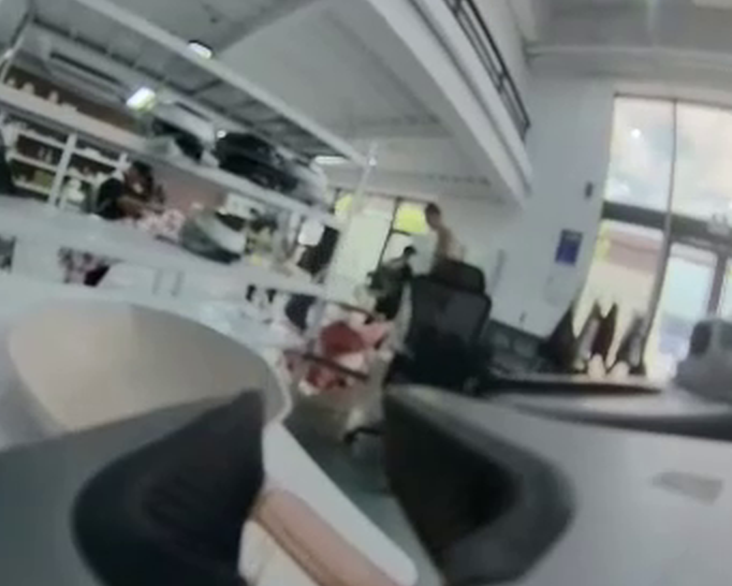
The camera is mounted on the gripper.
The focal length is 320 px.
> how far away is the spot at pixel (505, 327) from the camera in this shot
I'd estimate 406 centimeters.
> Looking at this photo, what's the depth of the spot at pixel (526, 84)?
423 centimeters.
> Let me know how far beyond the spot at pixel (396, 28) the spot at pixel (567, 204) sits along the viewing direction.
By about 244 centimeters.
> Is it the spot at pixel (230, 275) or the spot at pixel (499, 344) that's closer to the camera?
The spot at pixel (230, 275).
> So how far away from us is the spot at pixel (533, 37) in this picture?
362 centimeters.
